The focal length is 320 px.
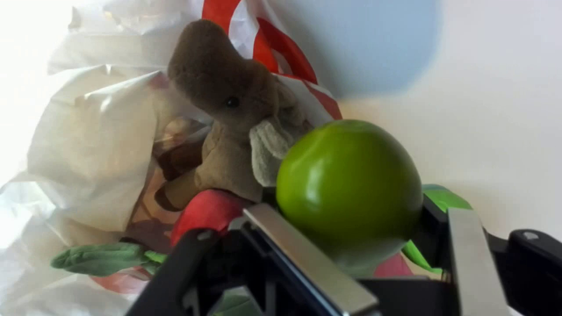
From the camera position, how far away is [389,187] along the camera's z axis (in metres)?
0.125

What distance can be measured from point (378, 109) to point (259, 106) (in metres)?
0.166

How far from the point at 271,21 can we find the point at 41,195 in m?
0.221

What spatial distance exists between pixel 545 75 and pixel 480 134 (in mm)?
73

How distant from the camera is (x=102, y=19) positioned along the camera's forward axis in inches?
9.89

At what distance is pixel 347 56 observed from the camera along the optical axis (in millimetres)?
288

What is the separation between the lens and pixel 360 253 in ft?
0.420

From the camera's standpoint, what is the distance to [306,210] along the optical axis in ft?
0.417

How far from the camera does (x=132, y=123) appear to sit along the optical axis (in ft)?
0.826

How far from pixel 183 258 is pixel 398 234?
8.3 cm

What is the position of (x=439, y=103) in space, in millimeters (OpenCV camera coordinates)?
(149, -53, 304)

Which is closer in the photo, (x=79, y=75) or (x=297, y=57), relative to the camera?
(x=79, y=75)

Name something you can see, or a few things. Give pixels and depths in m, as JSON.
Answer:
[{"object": "moose toy", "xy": [232, 120], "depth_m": 0.180}]

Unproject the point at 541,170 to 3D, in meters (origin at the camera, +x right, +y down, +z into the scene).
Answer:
(0.263, 0.011, 0.328)

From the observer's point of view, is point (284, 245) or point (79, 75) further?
point (79, 75)

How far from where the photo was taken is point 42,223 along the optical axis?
25.2cm

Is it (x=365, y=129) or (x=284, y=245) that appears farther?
(x=365, y=129)

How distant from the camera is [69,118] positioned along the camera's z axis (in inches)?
8.83
